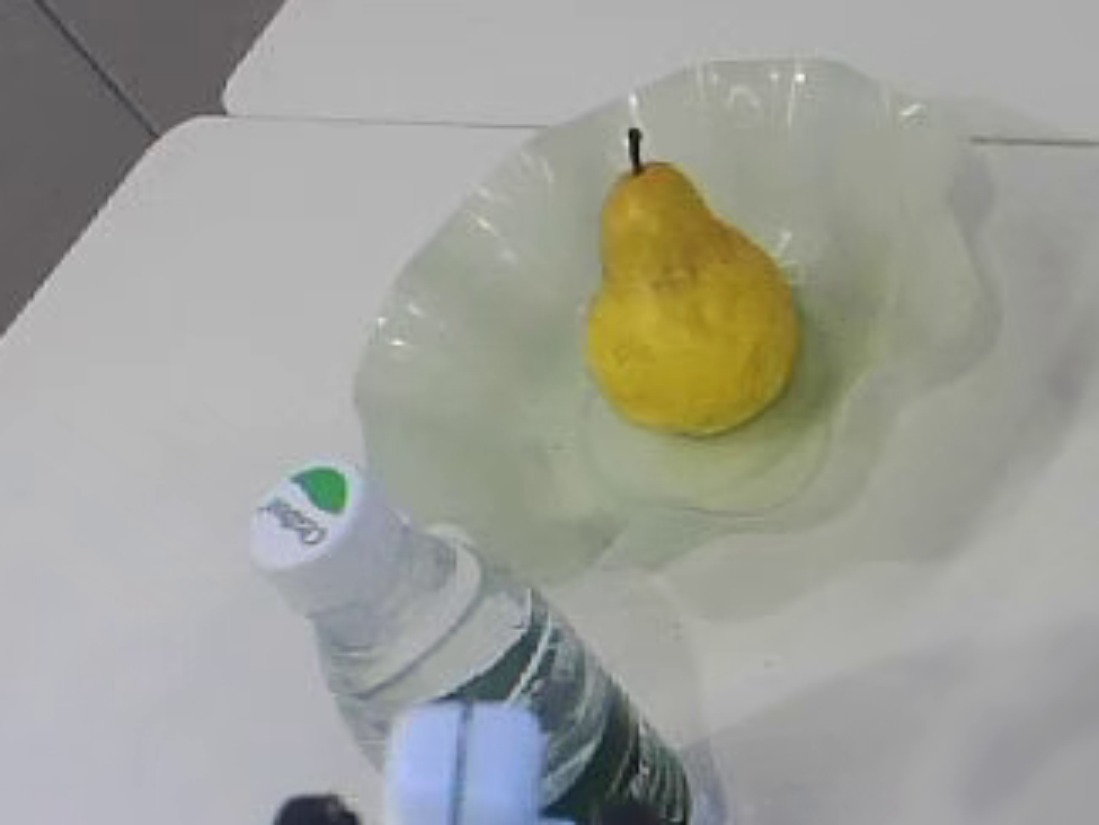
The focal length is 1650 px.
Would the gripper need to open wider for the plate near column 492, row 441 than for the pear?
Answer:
Yes
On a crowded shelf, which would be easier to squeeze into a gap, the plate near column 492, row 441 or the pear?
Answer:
The pear
